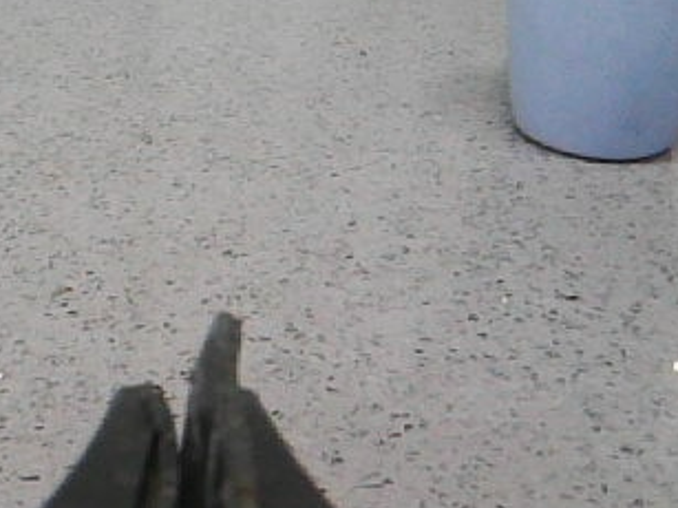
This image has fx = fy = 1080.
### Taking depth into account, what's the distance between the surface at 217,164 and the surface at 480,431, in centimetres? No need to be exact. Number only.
15

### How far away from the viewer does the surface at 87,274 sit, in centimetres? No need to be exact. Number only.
28

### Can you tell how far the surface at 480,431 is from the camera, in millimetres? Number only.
241

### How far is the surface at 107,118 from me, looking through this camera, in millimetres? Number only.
378

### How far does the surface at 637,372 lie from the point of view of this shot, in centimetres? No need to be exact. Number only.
27

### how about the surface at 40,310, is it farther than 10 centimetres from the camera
Yes

